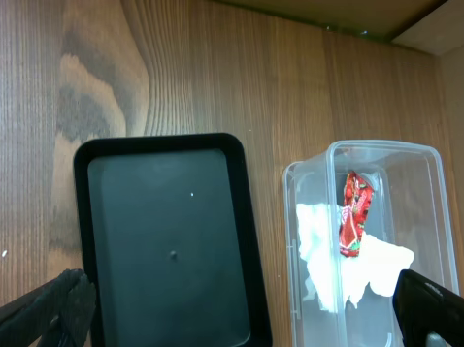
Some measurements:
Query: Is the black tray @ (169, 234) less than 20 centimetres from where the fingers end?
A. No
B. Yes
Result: A
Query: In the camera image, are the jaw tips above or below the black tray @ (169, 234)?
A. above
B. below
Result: B
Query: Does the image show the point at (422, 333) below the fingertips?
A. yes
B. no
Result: A
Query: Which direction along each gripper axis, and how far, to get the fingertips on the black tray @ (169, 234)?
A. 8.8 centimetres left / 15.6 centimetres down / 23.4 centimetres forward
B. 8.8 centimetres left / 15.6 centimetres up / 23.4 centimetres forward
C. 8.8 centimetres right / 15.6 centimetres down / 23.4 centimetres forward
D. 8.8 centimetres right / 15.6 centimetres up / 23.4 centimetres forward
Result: A
